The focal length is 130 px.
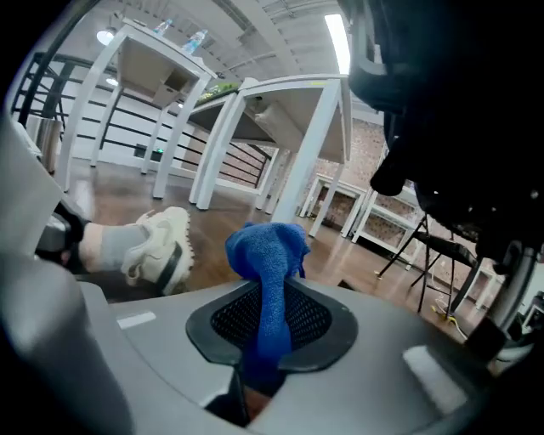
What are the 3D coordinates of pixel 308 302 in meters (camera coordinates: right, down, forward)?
(0.022, 0.058, 0.072)

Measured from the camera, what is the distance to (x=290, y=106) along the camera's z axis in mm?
577

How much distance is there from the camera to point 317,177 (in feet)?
6.633

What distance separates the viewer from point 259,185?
319.5 centimetres

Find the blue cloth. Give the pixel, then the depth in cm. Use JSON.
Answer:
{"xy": [268, 256], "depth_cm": 9.7}

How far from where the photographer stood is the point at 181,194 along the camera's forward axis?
0.799 meters

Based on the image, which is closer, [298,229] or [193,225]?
[298,229]

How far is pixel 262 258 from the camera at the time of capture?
98mm

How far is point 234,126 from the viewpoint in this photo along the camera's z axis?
619mm

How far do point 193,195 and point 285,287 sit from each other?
811 millimetres

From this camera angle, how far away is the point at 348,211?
87.74 inches

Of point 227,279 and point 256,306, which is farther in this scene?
point 227,279

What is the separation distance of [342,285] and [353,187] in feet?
6.095

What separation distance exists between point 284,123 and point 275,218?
0.634 metres

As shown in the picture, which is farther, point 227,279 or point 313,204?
point 313,204

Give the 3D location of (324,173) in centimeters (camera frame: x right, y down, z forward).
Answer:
(104.9, -83.6, 251.0)

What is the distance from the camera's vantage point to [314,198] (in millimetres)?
2482

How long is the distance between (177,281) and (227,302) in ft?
0.590
